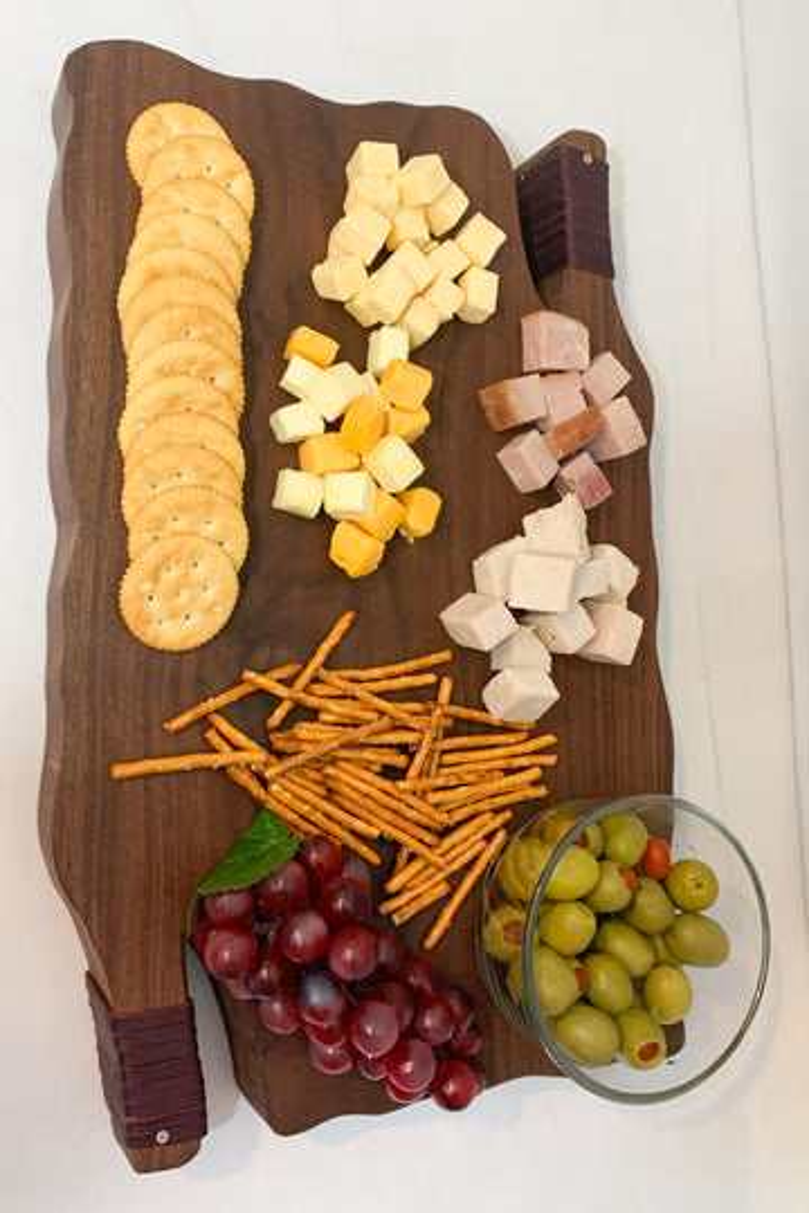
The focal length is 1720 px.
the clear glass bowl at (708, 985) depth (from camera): 70.6 cm
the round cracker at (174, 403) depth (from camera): 66.6 cm
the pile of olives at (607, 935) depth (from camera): 67.7 cm
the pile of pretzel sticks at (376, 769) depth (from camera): 69.7 cm
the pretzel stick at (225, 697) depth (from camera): 66.9 cm
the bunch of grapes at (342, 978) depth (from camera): 64.1 cm
